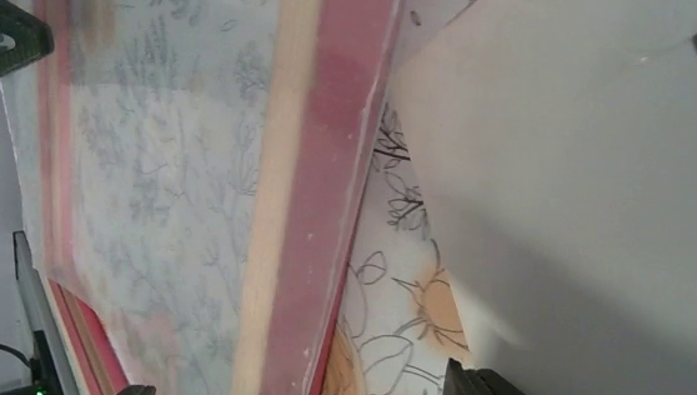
How far is the surface at (256, 53) away from the surface at (126, 65)? In centimetres, please. Format: JSON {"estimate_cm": 12.6}
how far away is the surface at (650, 371) from the camera in this shot
In centimetres, please. Format: JSON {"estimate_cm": 7.8}
What distance is the surface at (336, 299) from the camera at? In centimetres, please. Format: JSON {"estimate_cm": 13.2}
Depth to the surface at (675, 313), please. In centimetres, please. Format: JSON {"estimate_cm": 7.5}
What's the range from the camera to the surface at (361, 263)? In centimetres, please. Format: JSON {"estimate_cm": 12.6}
